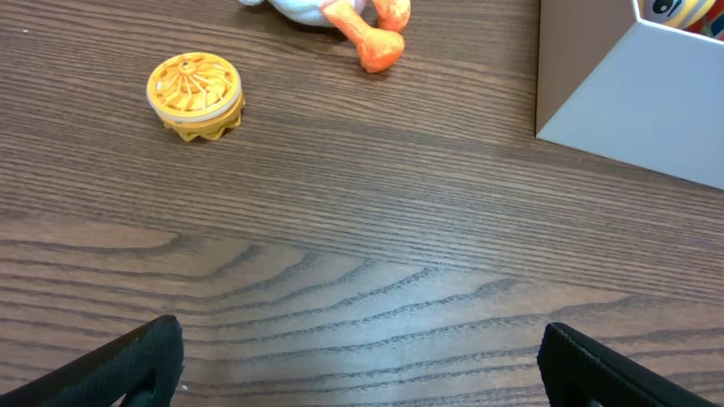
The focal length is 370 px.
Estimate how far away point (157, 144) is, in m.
0.21
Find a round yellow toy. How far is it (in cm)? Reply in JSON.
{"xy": [195, 94], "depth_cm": 20.2}
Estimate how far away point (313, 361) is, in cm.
17.3
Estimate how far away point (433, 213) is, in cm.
21.6
